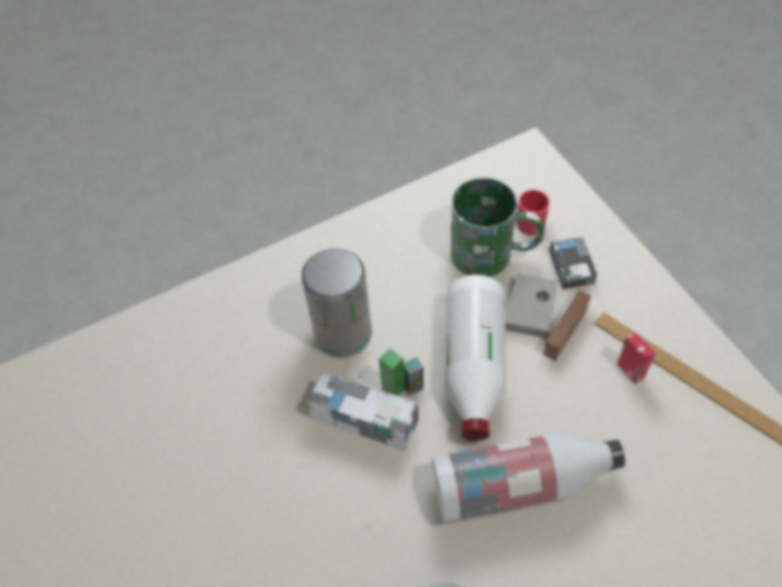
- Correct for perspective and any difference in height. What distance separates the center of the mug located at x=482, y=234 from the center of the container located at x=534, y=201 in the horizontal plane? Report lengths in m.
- 0.079 m
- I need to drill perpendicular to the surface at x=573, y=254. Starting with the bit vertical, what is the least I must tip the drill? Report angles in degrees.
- 0 degrees
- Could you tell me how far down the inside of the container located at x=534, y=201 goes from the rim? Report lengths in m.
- 0.036 m
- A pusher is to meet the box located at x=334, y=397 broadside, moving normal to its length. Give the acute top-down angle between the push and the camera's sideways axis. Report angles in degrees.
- 64 degrees
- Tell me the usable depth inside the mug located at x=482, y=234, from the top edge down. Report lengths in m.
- 0.092 m
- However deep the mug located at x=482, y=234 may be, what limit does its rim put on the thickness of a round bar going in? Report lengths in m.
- 0.072 m
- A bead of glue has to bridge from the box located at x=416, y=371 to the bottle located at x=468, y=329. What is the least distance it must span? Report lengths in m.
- 0.022 m
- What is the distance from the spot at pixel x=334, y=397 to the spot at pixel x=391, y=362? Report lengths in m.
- 0.071 m
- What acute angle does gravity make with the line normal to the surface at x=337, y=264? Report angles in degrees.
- 0 degrees
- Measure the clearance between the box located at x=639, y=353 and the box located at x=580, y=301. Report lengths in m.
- 0.059 m
